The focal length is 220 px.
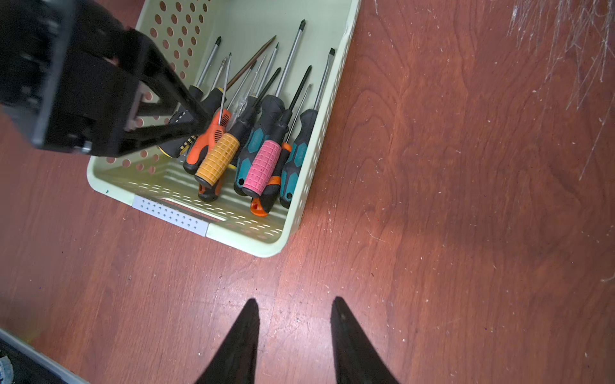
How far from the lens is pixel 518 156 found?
0.207 meters

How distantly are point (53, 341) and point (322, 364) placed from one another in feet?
1.200

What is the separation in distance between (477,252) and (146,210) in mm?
304

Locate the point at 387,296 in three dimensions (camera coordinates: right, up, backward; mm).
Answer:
(86, -99, -214)

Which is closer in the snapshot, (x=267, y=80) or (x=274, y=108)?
(x=274, y=108)

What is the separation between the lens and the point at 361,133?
0.786 ft

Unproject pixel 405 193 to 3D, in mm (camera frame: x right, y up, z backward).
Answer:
(109, -3, -223)

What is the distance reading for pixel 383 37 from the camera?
0.816ft

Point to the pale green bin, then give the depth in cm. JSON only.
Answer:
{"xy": [266, 249], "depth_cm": 16.0}

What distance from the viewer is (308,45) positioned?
0.265 meters

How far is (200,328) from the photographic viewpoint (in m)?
0.249

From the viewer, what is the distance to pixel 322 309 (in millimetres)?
224

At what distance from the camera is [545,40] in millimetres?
216

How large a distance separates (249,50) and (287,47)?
5.1 cm

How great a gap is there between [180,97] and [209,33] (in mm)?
193

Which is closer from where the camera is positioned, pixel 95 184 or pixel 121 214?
pixel 95 184

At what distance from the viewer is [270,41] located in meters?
0.274

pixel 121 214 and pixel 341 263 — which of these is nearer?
pixel 341 263
